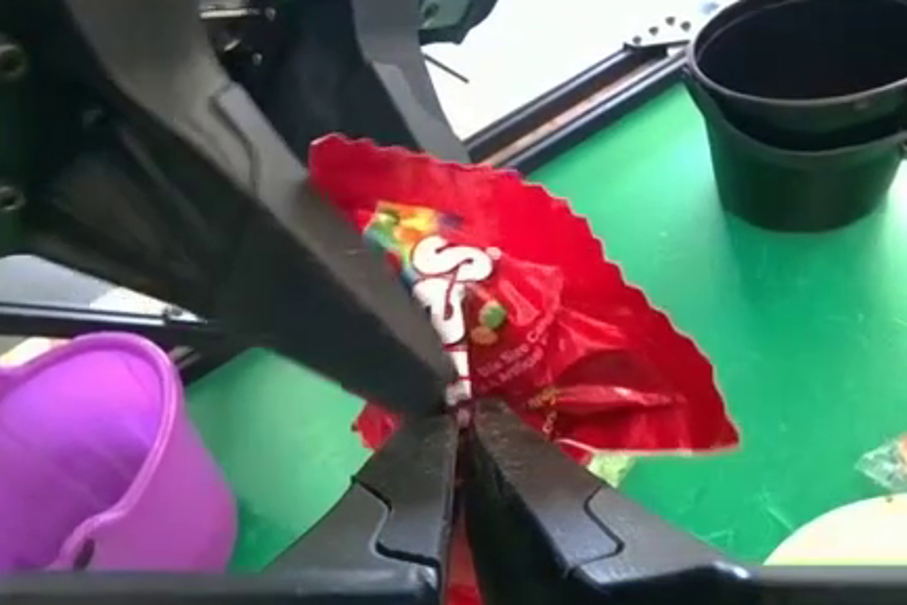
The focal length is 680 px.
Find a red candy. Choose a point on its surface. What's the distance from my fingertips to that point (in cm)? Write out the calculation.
Where the fingertips would meet: at (469, 434), depth ≈ 10.9 cm
Red candy: at (524, 323), depth ≈ 10.5 cm
Forward = object depth − fingertip depth = 10.5 − 10.9 = -0.4 cm
Right of the fingertips ≈ 0.8 cm
Down from the fingertips ≈ -1.8 cm
Distance = √(forward² + right² + down²) = √((-0.4)² + 0.8² + (-1.8)²) = 2.0 cm
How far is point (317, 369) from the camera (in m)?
0.102
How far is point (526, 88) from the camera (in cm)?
68.4
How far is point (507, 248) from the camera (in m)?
0.111
